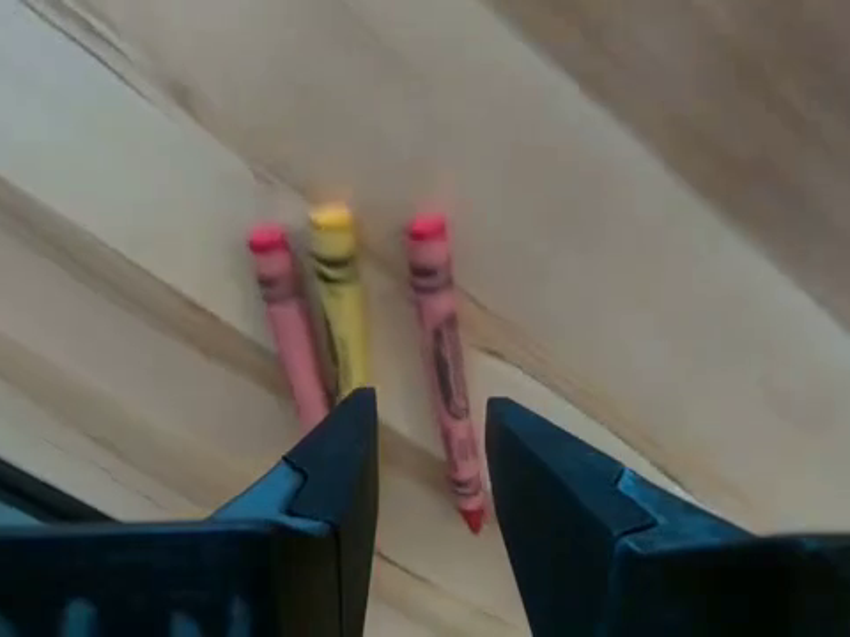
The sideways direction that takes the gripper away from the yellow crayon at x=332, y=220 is right.
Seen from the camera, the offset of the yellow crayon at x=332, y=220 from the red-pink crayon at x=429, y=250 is 2 cm left, 1 cm up and 0 cm back.
